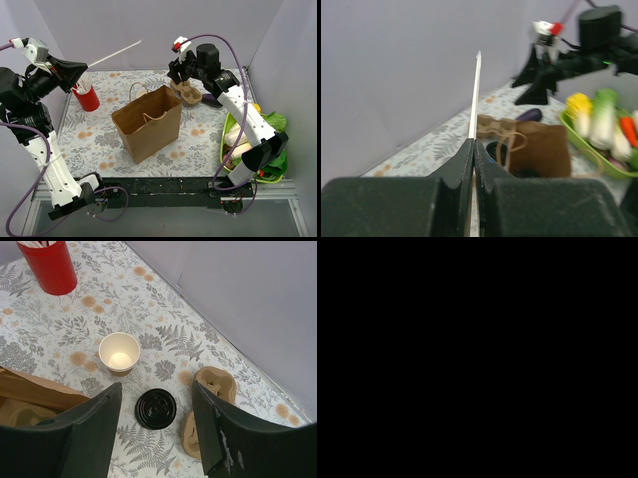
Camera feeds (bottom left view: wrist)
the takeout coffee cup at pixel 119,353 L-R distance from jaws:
10.1 cm left.
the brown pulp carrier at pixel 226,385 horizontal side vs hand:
Right.
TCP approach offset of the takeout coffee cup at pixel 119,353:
26.1 cm.
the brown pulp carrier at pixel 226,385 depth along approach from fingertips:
19.0 cm.
